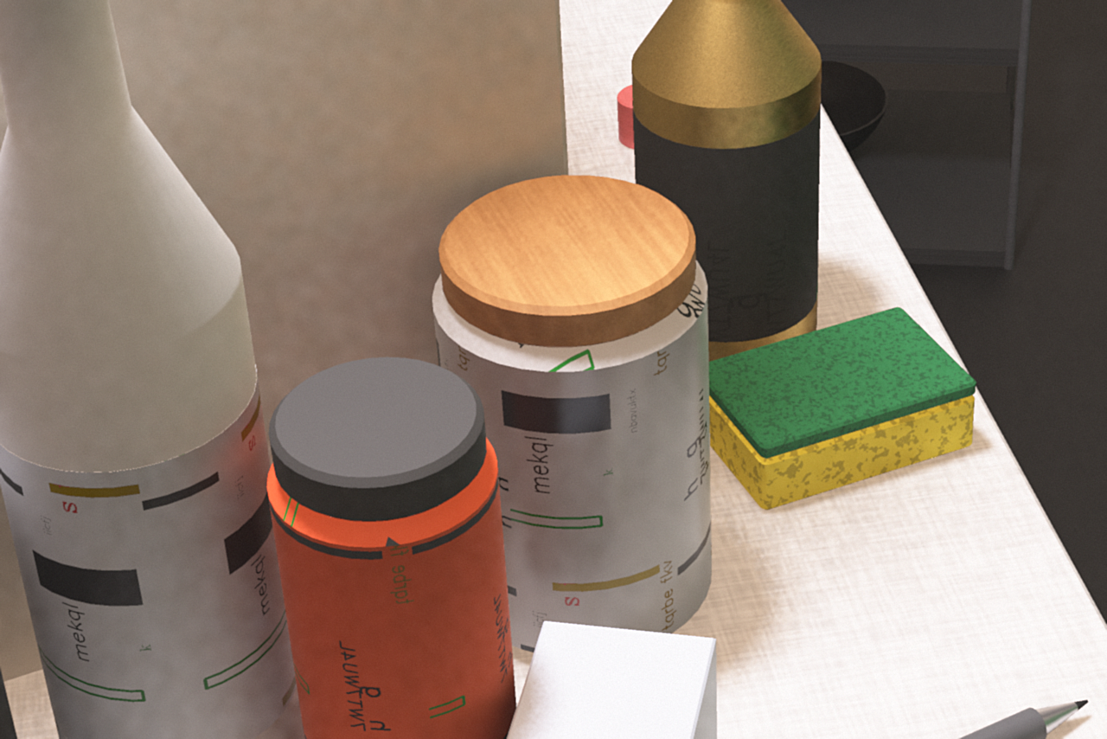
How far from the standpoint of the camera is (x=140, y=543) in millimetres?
669

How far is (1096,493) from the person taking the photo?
81.78 inches

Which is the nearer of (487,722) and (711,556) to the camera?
(487,722)

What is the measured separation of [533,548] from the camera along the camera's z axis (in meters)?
0.774

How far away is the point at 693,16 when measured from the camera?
86.9 cm

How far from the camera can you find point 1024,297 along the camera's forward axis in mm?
2323

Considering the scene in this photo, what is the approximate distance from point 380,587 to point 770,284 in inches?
11.81

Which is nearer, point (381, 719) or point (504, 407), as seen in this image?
point (381, 719)

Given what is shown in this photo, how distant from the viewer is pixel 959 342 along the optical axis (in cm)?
226.9

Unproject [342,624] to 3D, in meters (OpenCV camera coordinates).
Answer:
(-0.058, 0.070, 0.667)

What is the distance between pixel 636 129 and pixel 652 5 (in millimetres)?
300

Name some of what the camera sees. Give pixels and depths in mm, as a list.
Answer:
- jar (587, 396): 737 mm

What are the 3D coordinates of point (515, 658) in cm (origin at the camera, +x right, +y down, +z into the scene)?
(-1.3, 9.5, 80.9)

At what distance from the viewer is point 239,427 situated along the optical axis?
67.3 cm

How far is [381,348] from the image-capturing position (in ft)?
2.644

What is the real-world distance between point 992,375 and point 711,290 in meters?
1.355

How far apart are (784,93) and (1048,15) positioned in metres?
1.998

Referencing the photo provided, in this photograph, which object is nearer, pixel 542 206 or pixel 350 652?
pixel 350 652
